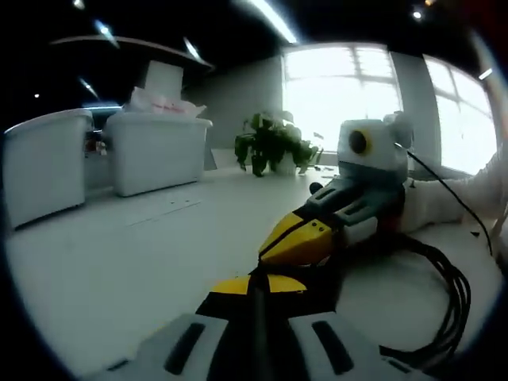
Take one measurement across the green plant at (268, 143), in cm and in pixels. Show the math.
Real size ≈ 35.0 cm
Edge pixels: (235, 146), (309, 141)
Apparent size = √((309 − 235)² + (146 − 141)²) = 74 px
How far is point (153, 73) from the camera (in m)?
1.799
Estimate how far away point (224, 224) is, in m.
0.239
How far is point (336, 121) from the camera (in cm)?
193.4
